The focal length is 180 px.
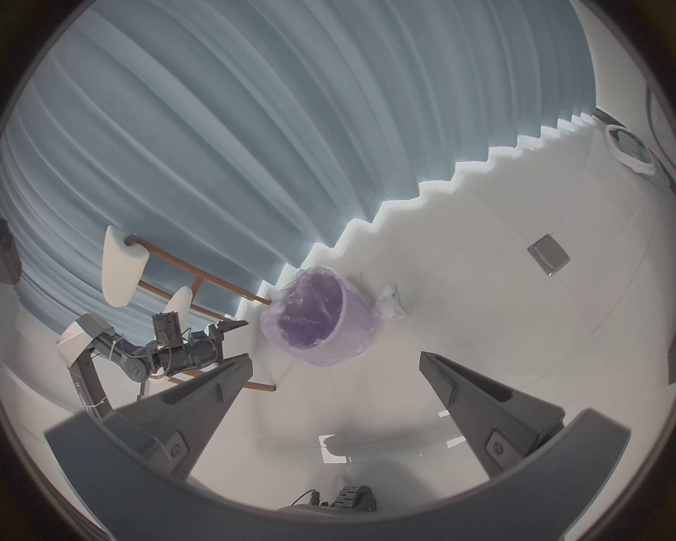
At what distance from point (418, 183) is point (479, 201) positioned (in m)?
0.264

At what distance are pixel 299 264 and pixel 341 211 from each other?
12.74 inches

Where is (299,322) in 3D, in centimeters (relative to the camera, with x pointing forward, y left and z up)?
(51.2, 11.0, -14.8)

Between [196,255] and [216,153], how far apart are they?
465 mm

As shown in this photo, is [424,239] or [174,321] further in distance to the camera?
[424,239]

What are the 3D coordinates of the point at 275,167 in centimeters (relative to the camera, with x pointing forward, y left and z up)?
(53.5, 20.4, 34.1)

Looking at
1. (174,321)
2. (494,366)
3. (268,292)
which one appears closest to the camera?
(174,321)

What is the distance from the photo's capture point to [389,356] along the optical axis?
1.701 feet

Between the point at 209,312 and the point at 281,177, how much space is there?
2.781 ft

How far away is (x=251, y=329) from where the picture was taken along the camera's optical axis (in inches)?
36.49

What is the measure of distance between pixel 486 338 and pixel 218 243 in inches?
39.68

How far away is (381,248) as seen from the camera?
737 millimetres

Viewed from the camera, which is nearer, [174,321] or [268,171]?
[174,321]

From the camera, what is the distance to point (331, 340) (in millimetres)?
390

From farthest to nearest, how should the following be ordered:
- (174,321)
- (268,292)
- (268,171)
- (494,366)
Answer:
(268,292) → (268,171) → (494,366) → (174,321)

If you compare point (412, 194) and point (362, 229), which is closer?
point (412, 194)

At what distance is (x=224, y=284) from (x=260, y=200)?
403 mm

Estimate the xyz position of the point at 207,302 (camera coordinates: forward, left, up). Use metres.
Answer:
(0.891, 0.739, -0.178)

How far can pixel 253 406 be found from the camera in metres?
0.671

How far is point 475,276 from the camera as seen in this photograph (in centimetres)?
48.5

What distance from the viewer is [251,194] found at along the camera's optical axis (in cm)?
62.2

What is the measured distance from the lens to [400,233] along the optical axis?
0.720m

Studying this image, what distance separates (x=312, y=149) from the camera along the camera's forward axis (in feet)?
1.813
